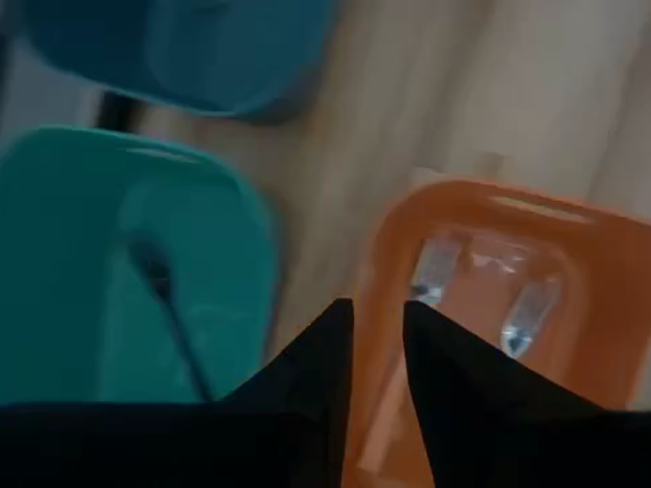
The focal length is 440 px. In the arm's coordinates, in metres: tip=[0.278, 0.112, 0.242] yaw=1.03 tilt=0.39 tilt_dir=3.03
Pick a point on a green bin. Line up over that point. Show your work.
Green bin: pixel (31, 244)
Spot straight below the gripper: (412, 273)
Gap right in the picture ≈ -0.262 m
Gap up in the picture ≈ 0.024 m
Picture right, in the arm's axes = (cos(yaw), sin(yaw)) = (cos(1.03), sin(1.03)) = (0.515, 0.857)
Picture up, in the arm's axes = (-sin(yaw), cos(yaw)) = (-0.857, 0.515)
Move = gap right · picture right + gap up · picture up = -0.262 · (0.515, 0.857) + 0.024 · (-0.857, 0.515) = (-0.155, -0.212) m
Target = tip + move = (0.278, 0.112) + (-0.155, -0.212) = (0.123, -0.100) m
Length of the move = √((-0.155)² + (-0.212)²) = 0.263 m
Lined up before moving (within 0.02 m)? 0.263 ≥ 0.02, so no
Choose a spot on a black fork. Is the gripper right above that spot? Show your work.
Black fork: pixel (172, 326)
Spot straight below the gripper: (412, 273)
Gap right in the picture ≈ -0.209 m
Gap up in the picture ≈ -0.048 m
Picture right, in the arm's axes = (cos(yaw), sin(yaw)) = (cos(1.03), sin(1.03)) = (0.515, 0.857)
Picture up, in the arm's axes = (-sin(yaw), cos(yaw)) = (-0.857, 0.515)
Move = gap right · picture right + gap up · picture up = -0.209 · (0.515, 0.857) + (-0.048) · (-0.857, 0.515) = (-0.066, -0.204) m
Target = tip + move = (0.278, 0.112) + (-0.066, -0.204) = (0.212, -0.092) m
Length of the move = √((-0.066)² + (-0.204)²) = 0.214 m
Lined up (within 0.02 m)? 0.214 ≥ 0.02, so no
